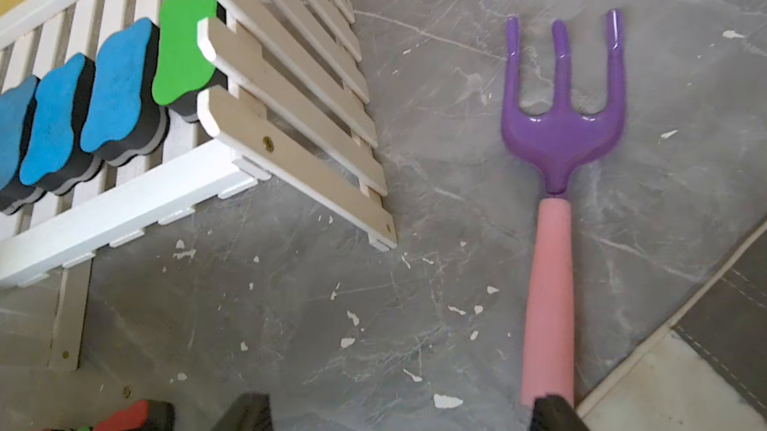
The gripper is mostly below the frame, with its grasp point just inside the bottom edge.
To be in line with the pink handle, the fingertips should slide 7 cm to the right.
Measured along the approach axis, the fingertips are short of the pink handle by 11 cm.
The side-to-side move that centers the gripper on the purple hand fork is 10 cm to the right.
